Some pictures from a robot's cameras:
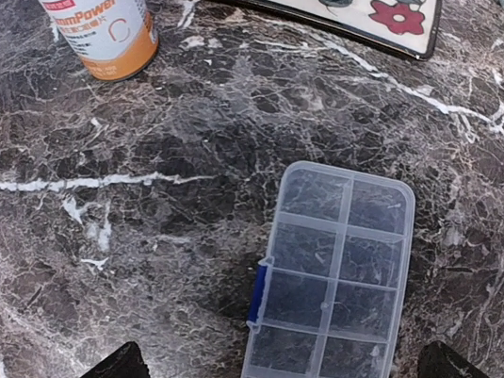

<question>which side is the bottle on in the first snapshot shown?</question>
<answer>left</answer>
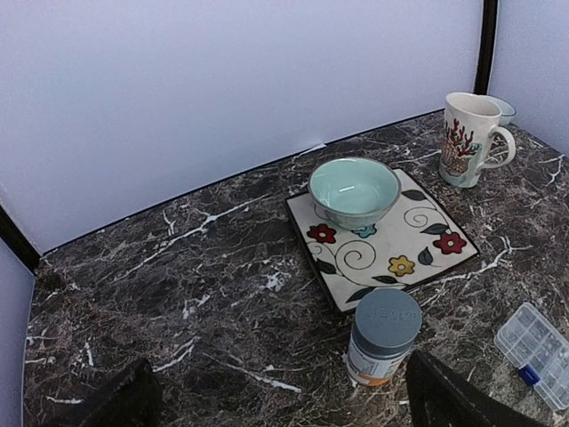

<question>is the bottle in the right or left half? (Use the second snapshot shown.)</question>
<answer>right</answer>
